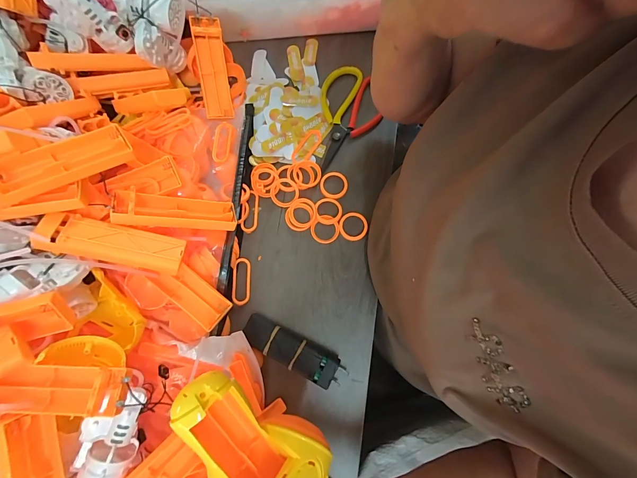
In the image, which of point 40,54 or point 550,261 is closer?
point 550,261

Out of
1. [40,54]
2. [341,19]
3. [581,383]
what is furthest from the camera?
[341,19]

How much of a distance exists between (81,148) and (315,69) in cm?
30.2

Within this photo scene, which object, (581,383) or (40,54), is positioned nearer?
(581,383)

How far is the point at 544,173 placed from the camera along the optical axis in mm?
163

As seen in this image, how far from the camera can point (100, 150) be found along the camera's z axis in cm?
25.6

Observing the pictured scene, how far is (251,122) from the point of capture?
377 millimetres

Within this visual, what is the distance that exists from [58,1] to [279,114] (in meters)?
0.239

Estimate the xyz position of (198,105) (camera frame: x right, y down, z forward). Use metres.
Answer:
(-0.160, -0.178, 0.396)

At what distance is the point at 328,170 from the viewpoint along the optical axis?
0.384 metres

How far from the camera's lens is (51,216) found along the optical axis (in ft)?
0.810

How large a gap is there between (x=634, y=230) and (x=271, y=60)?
1.428 ft

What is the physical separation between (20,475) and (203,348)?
0.474 ft

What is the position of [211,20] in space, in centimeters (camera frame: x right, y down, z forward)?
(-12.5, -25.6, 34.6)

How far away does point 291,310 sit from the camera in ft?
1.128

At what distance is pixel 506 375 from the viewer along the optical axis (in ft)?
0.590

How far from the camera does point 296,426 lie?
0.208m

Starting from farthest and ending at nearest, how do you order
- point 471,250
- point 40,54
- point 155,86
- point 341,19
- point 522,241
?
point 341,19, point 155,86, point 40,54, point 471,250, point 522,241

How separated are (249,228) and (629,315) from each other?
12.86 inches

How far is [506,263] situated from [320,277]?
0.210 m

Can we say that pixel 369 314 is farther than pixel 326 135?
No

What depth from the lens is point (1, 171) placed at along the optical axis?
235 millimetres

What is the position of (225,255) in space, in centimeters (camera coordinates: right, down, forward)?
(-9.7, 1.7, 30.9)
